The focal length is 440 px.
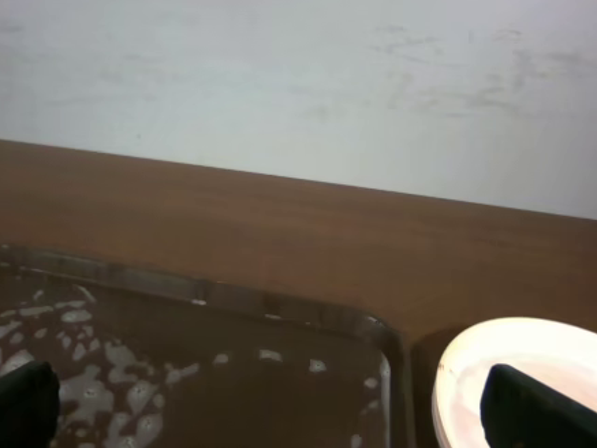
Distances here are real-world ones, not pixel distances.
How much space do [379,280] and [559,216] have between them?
327 millimetres

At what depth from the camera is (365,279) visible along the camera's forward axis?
450 millimetres

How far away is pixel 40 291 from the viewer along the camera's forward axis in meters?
0.375

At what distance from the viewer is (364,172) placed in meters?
0.645

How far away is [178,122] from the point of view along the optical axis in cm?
64.8

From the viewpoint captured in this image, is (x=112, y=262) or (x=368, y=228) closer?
(x=112, y=262)

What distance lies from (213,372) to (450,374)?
6.40 inches

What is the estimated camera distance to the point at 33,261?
0.402 m

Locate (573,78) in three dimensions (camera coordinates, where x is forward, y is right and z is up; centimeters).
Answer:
(55.3, 33.0, 17.5)

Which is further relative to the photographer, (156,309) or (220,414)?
(156,309)

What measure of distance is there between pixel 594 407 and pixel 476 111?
38.8 cm

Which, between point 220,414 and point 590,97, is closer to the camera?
point 220,414

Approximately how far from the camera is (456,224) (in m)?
0.575

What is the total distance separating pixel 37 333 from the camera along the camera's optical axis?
33.2 centimetres

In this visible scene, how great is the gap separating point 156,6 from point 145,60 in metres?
0.075

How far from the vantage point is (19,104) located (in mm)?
671

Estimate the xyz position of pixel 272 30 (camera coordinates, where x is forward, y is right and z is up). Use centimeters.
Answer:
(57.4, -3.4, 25.2)
